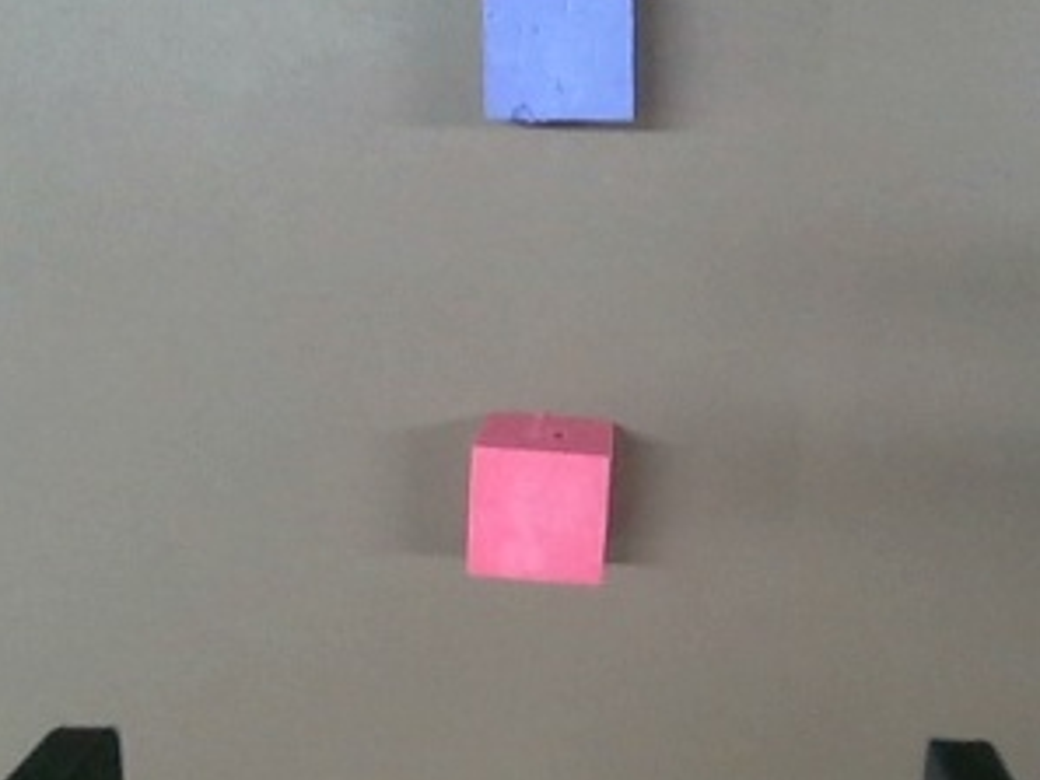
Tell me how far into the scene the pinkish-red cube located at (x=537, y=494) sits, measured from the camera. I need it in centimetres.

59 centimetres

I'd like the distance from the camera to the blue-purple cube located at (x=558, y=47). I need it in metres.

0.56 metres

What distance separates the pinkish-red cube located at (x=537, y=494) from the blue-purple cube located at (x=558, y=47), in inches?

8 inches

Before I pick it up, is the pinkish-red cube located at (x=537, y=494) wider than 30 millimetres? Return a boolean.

true

